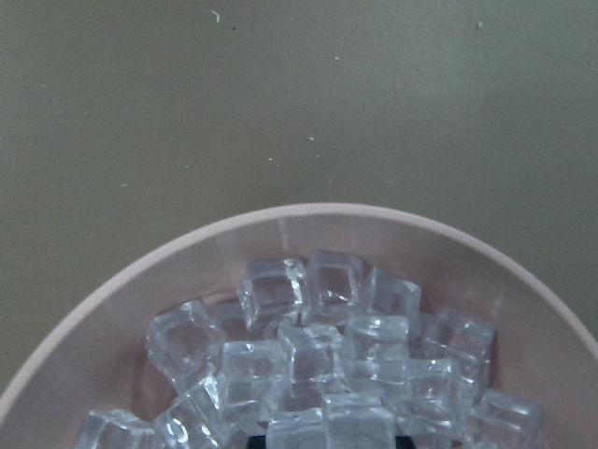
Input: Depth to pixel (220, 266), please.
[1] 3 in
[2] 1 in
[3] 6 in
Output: 3
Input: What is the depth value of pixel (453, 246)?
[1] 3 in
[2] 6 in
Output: 2
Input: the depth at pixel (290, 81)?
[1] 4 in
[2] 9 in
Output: 2
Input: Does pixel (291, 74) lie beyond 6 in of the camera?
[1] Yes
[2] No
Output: 1
